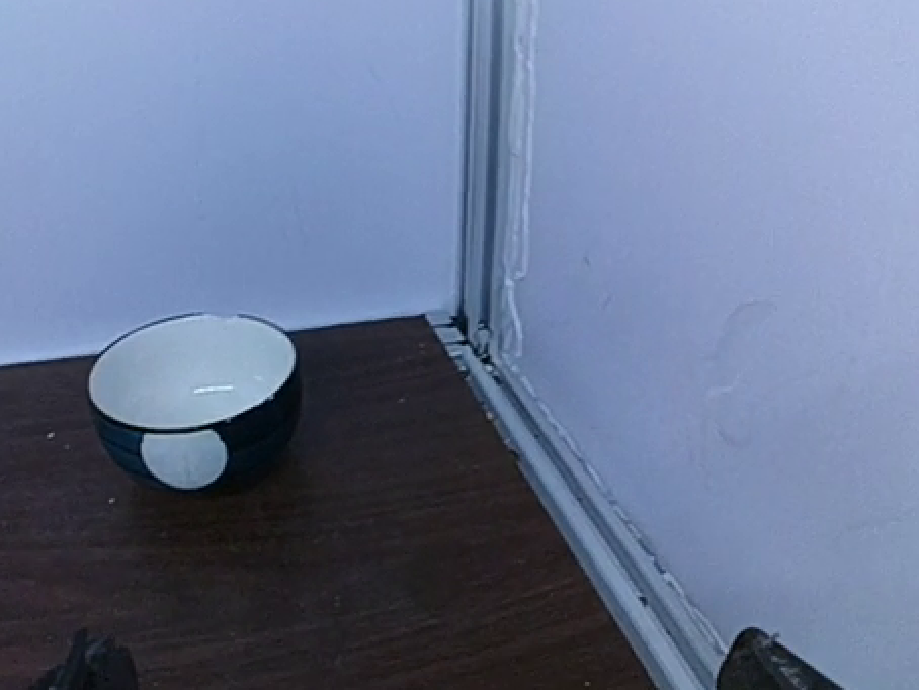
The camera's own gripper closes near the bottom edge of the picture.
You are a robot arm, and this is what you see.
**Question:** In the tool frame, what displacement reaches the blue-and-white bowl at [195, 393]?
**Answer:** In the gripper's frame, the offset from the fingertips to the blue-and-white bowl at [195, 393] is 12.7 cm left, 10.3 cm down and 26.3 cm forward.

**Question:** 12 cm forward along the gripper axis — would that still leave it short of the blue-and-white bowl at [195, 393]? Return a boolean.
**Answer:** true

